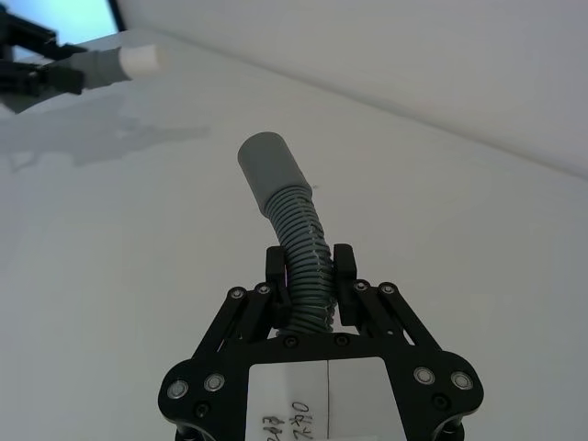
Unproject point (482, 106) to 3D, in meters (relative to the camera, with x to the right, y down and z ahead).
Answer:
(0.199, -0.122, 0.381)

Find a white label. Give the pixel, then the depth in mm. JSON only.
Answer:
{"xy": [327, 401], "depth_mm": 103}

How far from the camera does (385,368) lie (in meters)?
0.111

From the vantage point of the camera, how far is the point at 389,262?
0.944 feet

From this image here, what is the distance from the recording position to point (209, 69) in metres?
0.543

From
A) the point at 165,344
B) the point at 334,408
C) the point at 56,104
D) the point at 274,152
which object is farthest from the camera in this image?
the point at 56,104

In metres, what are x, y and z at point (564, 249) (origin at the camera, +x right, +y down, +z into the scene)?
(0.214, 0.023, 0.285)

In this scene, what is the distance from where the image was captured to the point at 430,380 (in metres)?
0.107

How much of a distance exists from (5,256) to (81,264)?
0.245 ft

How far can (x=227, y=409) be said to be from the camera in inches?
3.97

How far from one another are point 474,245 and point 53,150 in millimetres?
464

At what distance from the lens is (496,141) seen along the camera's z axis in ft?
1.282

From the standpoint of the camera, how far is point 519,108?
0.357 metres

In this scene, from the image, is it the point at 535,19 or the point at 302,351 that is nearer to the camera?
the point at 302,351

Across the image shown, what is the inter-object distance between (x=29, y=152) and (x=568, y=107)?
0.575 meters

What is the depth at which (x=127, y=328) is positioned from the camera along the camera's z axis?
0.857ft

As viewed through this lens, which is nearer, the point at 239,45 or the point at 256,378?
the point at 256,378

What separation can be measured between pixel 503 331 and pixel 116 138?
1.440ft
